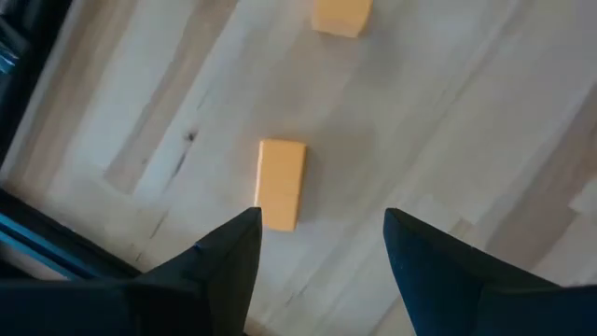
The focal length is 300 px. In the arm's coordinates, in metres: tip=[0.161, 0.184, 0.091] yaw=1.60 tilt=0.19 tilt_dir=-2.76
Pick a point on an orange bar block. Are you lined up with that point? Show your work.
Orange bar block: at (281, 183)
Where the gripper would land: (326, 172)
Error right in the image ≈ -0.030 m
Error up in the image ≈ -0.005 m
Image right, in the arm's axes = (cos(yaw), sin(yaw)) = (cos(1.60), sin(1.60)) = (-0.029, 1.000)
Image up, in the arm's axes = (-sin(yaw), cos(yaw)) = (-1.000, -0.029)
Move = error right × image right + error up × image up = -0.030 × (-0.029, 1.000) + (-0.005) × (-1.000, -0.029) = (0.006, -0.030) m
Target = tip + move = (0.161, 0.184) + (0.006, -0.030) = (0.167, 0.154) m
Length of the move = √(0.006² + (-0.030)²) = 0.031 m
Lined up (within 0.02 m)? 0.031 ≥ 0.02, so no
